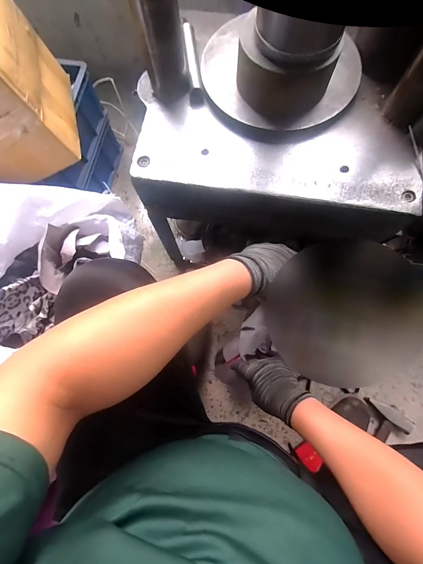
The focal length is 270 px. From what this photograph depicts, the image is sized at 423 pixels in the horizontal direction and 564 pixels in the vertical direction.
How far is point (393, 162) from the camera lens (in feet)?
1.40

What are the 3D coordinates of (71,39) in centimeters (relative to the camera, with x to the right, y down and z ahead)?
(-49.7, -86.2, 95.7)

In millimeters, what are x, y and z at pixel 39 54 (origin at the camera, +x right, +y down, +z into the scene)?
(-368, -487, 575)

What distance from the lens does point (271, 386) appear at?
487mm

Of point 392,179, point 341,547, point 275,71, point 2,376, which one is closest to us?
point 2,376

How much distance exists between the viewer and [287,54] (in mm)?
363

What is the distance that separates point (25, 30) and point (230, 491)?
868mm

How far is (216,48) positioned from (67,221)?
0.42 metres

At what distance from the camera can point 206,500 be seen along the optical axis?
0.26m

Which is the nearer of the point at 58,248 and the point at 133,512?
the point at 133,512

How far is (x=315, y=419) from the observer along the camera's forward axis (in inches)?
16.07

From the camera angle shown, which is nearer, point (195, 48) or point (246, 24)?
point (246, 24)

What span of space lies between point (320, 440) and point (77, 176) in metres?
0.83

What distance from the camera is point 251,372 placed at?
51.8 centimetres

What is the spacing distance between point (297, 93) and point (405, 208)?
0.24 m

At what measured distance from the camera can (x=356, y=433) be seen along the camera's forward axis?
1.220 feet

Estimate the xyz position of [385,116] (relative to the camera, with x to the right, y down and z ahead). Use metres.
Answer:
(0.289, -0.275, 0.446)

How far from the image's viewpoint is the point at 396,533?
0.29 meters

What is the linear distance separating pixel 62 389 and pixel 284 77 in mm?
472

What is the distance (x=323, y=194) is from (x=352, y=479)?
39.4 centimetres

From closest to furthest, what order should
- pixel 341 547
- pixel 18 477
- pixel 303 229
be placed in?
1. pixel 18 477
2. pixel 341 547
3. pixel 303 229

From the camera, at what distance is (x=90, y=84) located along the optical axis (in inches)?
29.68

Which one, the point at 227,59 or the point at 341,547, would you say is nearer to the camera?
the point at 341,547
